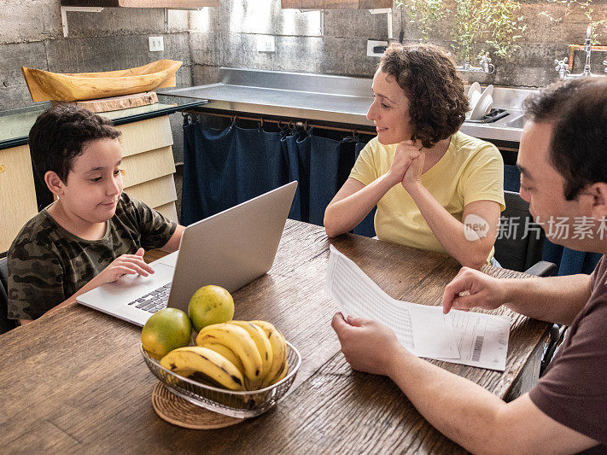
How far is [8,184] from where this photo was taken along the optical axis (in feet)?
8.69

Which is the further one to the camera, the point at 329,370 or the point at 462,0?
the point at 462,0

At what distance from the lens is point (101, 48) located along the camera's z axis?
3.59m

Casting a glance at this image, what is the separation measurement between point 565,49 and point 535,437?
264 centimetres

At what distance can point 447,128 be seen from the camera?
70.5 inches

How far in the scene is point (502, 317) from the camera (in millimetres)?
1257

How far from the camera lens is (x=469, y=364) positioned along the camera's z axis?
1.08 m

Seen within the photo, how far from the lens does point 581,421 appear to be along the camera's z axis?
0.78 m

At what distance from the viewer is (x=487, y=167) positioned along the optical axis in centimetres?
174

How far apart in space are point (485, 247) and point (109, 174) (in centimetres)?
99

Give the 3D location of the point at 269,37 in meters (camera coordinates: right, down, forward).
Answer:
(-0.22, -1.20, 3.90)

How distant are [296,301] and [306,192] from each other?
209 centimetres

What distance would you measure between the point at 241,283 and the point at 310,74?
8.57ft

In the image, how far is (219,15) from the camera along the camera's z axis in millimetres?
4070

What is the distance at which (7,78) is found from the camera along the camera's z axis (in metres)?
3.15

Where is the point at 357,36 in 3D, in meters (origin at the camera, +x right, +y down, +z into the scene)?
(0.31, -1.10, 3.55)

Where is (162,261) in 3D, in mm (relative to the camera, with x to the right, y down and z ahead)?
(-340, 83, 1498)

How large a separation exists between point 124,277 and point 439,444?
828mm

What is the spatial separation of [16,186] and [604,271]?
2.38m

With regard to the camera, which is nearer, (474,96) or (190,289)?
(190,289)

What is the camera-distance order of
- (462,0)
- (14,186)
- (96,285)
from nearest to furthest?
(96,285), (14,186), (462,0)

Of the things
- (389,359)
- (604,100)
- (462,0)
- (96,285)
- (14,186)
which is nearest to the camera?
(604,100)
